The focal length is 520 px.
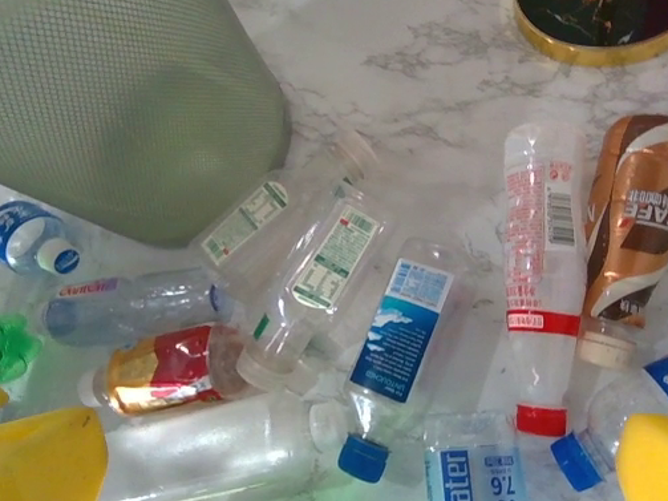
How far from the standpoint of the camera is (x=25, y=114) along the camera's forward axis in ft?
0.962

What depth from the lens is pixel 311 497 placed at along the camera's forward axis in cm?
37.7

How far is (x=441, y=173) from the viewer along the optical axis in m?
0.429

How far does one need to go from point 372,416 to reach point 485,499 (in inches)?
3.30

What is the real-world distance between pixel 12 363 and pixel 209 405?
0.209 metres

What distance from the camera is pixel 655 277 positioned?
313mm

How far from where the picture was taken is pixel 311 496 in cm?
37.7

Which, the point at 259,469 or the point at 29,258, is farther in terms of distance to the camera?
the point at 29,258

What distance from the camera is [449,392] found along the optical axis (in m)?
0.367

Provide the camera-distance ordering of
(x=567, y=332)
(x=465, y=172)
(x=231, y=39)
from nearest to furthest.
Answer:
(x=567, y=332) → (x=231, y=39) → (x=465, y=172)

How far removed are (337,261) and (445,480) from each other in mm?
152

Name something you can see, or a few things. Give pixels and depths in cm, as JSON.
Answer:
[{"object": "pale-green bin", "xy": [81, 61], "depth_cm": 28.6}, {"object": "blue-capped bottle", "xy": [392, 339], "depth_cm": 34.0}]

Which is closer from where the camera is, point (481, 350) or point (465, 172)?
point (481, 350)

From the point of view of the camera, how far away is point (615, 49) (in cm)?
39.3

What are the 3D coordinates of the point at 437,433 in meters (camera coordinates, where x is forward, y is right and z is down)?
(0.314, 0.062, 0.110)

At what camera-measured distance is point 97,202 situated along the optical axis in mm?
391

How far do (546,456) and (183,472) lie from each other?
9.75 inches

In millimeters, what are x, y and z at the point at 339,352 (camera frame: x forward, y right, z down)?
(407, 4, 79)
